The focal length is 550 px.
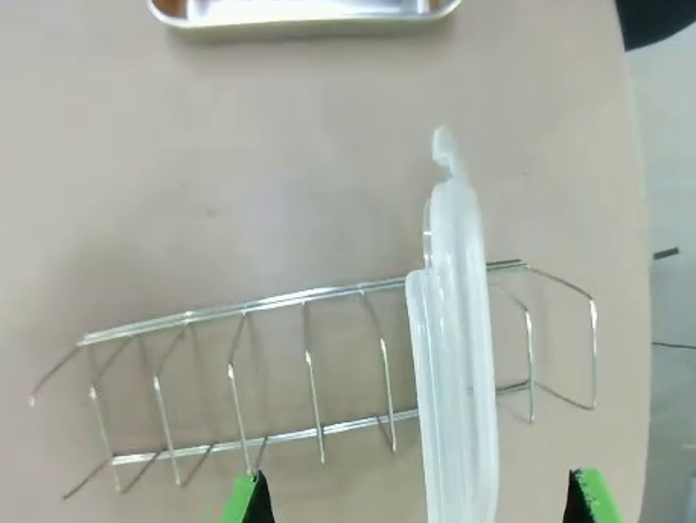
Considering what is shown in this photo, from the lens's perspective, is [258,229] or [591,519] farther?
[258,229]

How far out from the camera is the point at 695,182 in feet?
4.131

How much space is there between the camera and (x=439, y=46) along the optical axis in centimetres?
35.0

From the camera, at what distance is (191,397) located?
34.7cm

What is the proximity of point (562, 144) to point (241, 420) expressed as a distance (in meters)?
0.287

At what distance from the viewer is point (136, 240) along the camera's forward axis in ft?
1.117

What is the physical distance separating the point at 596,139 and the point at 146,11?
0.323 meters

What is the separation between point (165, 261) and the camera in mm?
342

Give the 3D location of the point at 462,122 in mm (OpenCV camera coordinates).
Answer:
(74, -92, 353)

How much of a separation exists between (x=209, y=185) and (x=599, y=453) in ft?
1.119

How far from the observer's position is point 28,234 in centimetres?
33.4

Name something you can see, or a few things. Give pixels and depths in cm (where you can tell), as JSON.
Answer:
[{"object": "spare clear lid", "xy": [454, 406]}, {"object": "wire rack", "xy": [200, 340]}, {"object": "pan", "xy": [413, 0], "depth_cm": 34.6}]

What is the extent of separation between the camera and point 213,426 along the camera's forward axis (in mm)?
349

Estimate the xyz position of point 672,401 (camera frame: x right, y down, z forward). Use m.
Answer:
(0.885, 0.368, 1.296)

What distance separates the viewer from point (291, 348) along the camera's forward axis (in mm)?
351

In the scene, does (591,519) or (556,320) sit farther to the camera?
(556,320)

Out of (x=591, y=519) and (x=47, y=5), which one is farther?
(x=47, y=5)

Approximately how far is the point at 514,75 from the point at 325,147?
13.9cm
